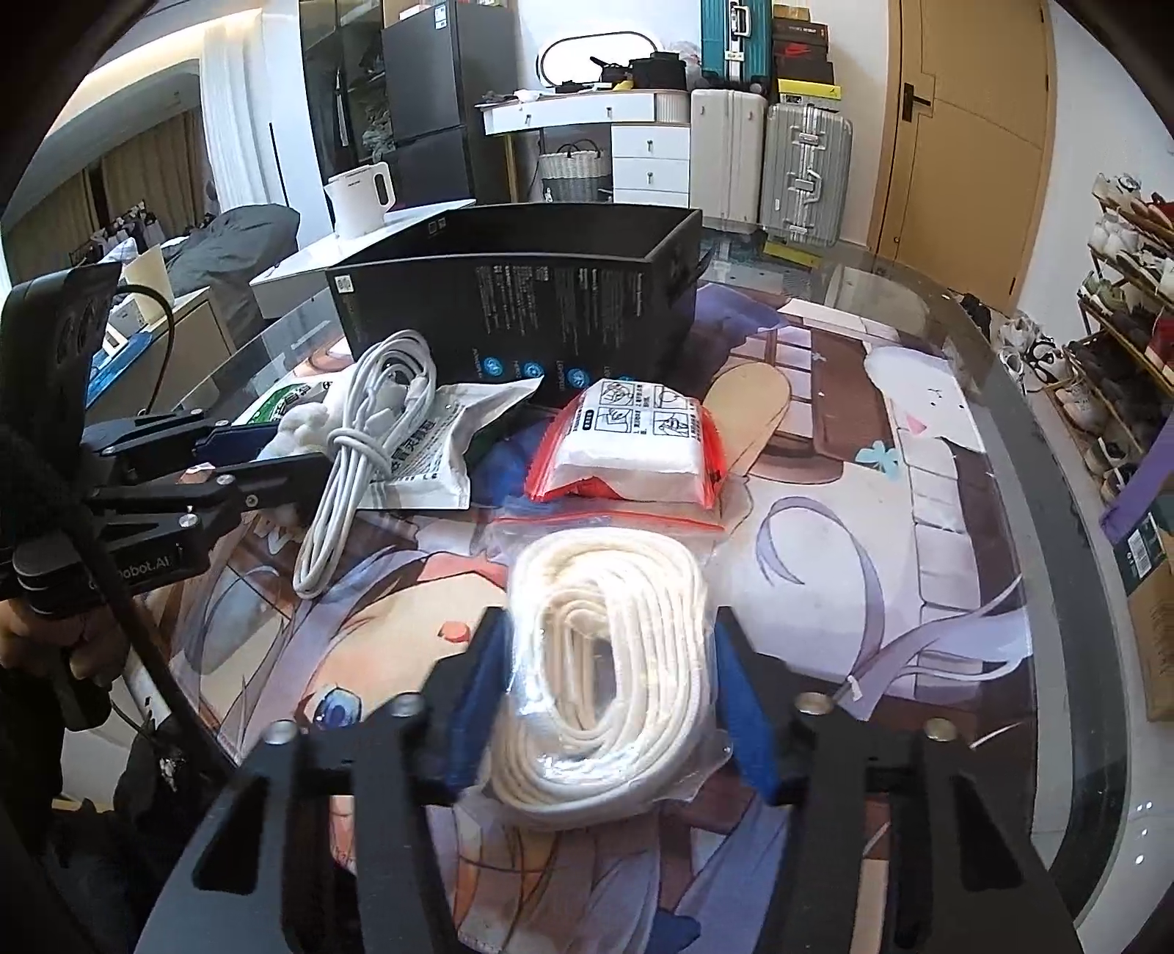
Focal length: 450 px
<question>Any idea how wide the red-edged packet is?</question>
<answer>Looks like 0.066 m.</answer>
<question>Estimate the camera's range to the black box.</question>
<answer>Depth: 0.165 m.</answer>
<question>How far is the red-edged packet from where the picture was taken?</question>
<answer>I'd say 0.152 m.</answer>
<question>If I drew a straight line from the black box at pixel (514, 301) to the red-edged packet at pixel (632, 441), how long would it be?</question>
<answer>Looks like 0.077 m.</answer>
